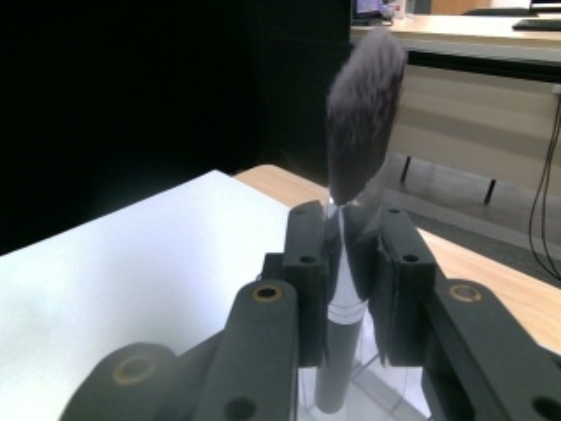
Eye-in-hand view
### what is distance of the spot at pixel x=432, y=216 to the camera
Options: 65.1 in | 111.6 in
65.1 in

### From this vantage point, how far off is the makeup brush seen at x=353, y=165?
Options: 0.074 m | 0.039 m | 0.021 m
0.074 m

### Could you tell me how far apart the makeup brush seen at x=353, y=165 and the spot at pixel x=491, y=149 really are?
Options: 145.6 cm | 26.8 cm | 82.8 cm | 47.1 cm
145.6 cm

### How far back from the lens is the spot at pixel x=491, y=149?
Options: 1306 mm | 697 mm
1306 mm

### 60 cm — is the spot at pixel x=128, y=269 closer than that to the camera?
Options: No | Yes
Yes

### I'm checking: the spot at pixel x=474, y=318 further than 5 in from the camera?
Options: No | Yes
No

